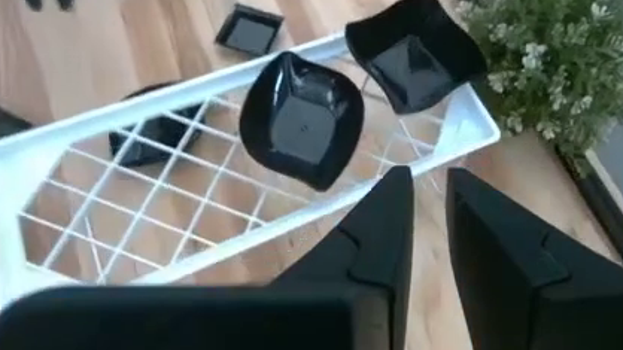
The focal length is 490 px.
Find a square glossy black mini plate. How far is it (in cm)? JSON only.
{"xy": [249, 32], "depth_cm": 56.3}
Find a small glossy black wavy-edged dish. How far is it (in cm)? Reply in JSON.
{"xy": [301, 110], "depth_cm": 35.0}
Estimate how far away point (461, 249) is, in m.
0.091
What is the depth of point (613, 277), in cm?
6.0
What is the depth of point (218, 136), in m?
0.505
